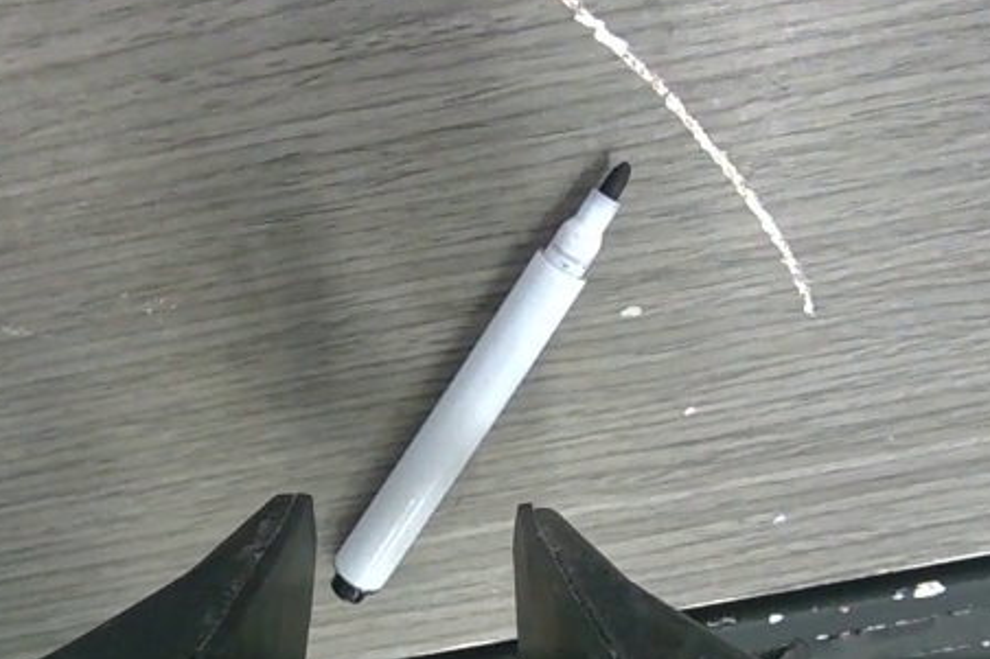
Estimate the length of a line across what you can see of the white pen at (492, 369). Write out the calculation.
Actual span: about 8.8 cm
Endpoints: (342, 598), (627, 167)
Span in the image = sqrt((627 - 342)^2 + (598 - 167)^2) = 517 px
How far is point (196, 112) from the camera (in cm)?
13.3
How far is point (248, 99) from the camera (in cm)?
13.2
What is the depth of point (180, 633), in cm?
9.0
